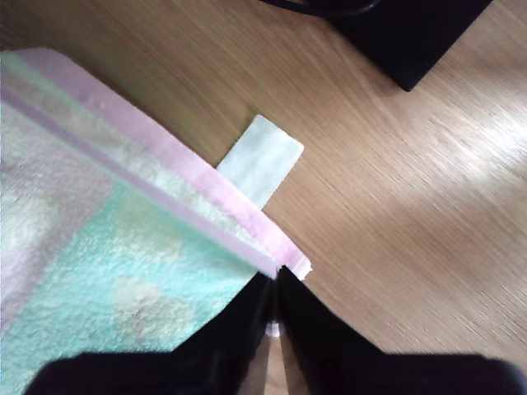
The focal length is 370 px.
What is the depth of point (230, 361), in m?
0.065
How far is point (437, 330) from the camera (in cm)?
18.3
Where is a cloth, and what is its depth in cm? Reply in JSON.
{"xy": [260, 160], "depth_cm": 18.3}
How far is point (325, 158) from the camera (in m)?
0.188
